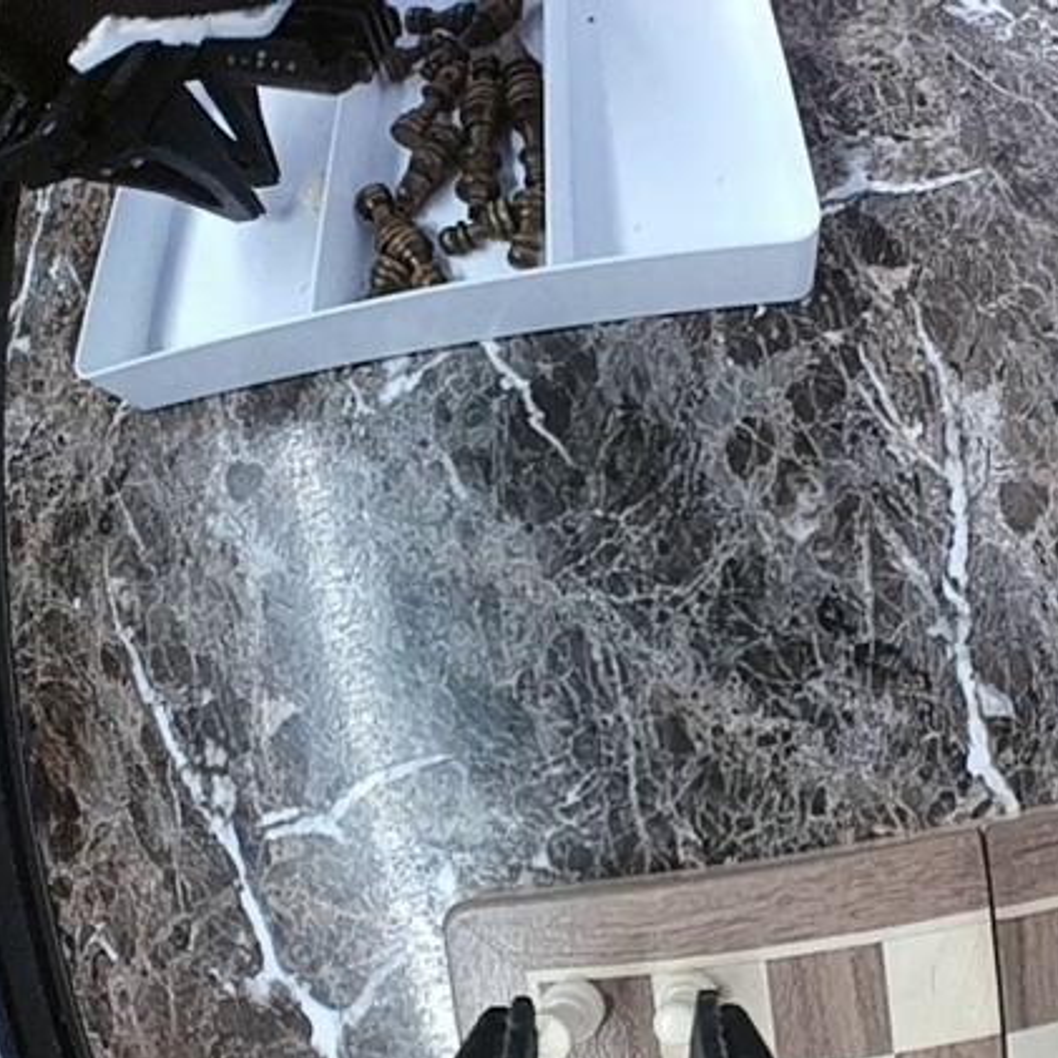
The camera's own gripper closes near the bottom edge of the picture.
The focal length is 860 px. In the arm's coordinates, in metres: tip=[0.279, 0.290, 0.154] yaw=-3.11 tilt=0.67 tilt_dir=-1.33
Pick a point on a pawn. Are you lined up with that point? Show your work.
Pawn: pixel (669, 991)
Going straight down, the gripper lands at: (688, 905)
Gap right in the picture ≈ -0.005 m
Gap up in the picture ≈ -0.022 m
Picture right, in the arm's axes = (cos(yaw), sin(yaw)) = (cos(-3.11), sin(-3.11)) = (-1.000, -0.032)
Picture up, in the arm's axes = (-sin(yaw), cos(yaw)) = (0.032, -1.000)
Move = gap right × picture right + gap up × picture up = -0.005 × (-1.000, -0.032) + (-0.022) × (0.032, -1.000) = (0.004, 0.022) m
Goal = tip + move = (0.279, 0.290) + (0.004, 0.022) = (0.283, 0.312) m
Length of the move = √(0.004² + 0.022²) = 0.022 m
Lined up (within 0.02 m)? 0.022 ≥ 0.02, so no
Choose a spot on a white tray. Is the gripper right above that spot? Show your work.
White tray: pixel (674, 149)
Going straight down, the gripper lands at: (688, 905)
Gap right in the picture ≈ 0.000 m
Gap up in the picture ≈ 0.246 m
Picture right, in the arm's axes = (cos(yaw), sin(yaw)) = (cos(-3.11), sin(-3.11)) = (-1.000, -0.032)
Picture up, in the arm's axes = (-sin(yaw), cos(yaw)) = (0.032, -1.000)
Move = gap right × picture right + gap up × picture up = 0.000 × (-1.000, -0.032) + 0.246 × (0.032, -1.000) = (0.008, -0.246) m
Goal = tip + move = (0.279, 0.290) + (0.008, -0.246) = (0.287, 0.044) m
Length of the move = √(0.008² + (-0.246)²) = 0.246 m
Lined up (within 0.02 m)? 0.246 ≥ 0.02, so no
